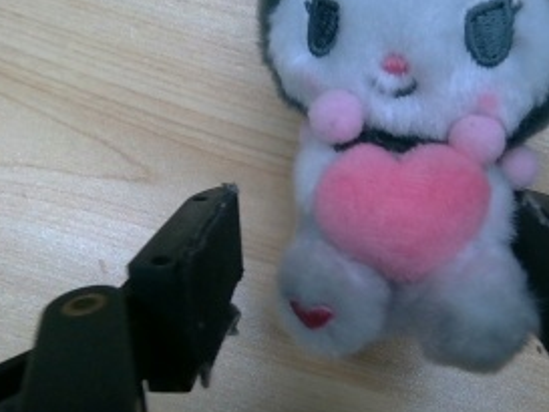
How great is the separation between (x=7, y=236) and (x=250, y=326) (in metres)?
0.07

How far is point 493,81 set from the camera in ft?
0.24

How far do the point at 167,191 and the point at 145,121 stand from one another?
0.02 metres

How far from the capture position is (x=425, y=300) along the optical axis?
0.241ft

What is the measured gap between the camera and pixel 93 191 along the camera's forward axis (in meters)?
0.13

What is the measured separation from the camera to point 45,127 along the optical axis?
13.3 centimetres

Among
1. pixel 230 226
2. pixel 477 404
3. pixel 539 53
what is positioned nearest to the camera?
pixel 539 53

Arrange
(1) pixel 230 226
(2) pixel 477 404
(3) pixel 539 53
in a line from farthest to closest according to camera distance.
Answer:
1. (2) pixel 477 404
2. (1) pixel 230 226
3. (3) pixel 539 53

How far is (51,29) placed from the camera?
0.13 meters

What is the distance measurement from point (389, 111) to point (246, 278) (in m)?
0.07

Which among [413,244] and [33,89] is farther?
[33,89]

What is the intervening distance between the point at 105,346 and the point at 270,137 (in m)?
0.08

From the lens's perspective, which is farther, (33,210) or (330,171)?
(33,210)

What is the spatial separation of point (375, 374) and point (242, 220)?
5.9 centimetres

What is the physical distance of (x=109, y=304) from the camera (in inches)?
2.73

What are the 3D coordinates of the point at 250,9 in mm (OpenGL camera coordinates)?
(-6, 55, -124)

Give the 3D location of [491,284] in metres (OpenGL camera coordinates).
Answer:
(0.037, -0.013, -0.070)

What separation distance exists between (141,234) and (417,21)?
0.09 m

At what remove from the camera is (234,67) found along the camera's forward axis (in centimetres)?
12.5

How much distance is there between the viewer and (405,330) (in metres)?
0.08

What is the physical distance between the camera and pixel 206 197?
9.5 centimetres

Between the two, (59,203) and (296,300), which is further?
(59,203)

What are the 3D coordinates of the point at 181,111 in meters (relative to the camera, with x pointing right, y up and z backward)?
(-0.026, 0.027, -0.128)
